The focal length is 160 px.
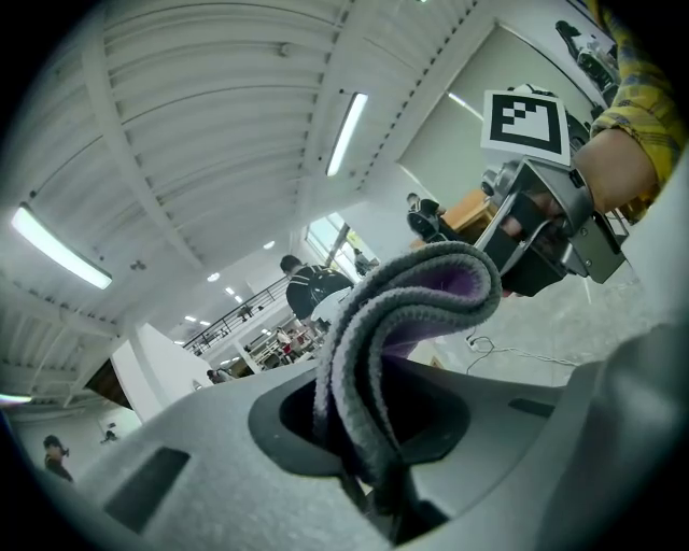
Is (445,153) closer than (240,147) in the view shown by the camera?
No

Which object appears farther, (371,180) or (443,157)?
(371,180)

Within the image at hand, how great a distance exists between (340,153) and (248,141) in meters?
1.208

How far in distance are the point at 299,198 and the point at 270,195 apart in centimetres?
56.1

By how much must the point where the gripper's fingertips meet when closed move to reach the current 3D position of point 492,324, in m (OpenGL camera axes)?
(1.327, -0.404, -1.107)

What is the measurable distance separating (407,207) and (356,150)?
5.693ft

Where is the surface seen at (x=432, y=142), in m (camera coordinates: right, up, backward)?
(1.583, 2.602, -2.446)

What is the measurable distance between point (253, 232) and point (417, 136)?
11.990ft

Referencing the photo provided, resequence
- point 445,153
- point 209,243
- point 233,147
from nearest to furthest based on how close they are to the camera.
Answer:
1. point 233,147
2. point 209,243
3. point 445,153

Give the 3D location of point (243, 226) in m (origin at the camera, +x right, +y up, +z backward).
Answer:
(-1.715, 0.797, -2.288)

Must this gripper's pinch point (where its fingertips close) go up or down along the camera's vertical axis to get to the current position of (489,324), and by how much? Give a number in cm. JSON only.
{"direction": "down", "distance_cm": 41.2}

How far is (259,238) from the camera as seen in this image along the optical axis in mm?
2604

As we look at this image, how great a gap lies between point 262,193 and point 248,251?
0.993m

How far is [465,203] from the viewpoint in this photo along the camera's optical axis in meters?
2.445

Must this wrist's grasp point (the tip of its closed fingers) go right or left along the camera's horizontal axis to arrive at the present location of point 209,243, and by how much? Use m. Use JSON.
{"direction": "left", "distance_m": 2.123}

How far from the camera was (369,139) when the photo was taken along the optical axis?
2497 mm

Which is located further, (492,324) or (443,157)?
(443,157)

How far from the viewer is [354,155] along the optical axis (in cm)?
267.9

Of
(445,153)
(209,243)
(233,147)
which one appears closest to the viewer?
(233,147)

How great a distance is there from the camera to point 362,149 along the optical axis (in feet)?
8.636

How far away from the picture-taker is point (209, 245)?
200.2 centimetres

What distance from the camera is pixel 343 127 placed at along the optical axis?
1.550m

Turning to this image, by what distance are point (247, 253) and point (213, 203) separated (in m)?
1.023

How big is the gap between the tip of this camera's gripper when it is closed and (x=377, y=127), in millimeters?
3519

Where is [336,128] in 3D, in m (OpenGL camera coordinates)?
(-0.205, 2.114, -1.857)

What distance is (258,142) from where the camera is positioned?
53.52 inches

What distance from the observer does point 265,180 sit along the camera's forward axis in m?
1.888
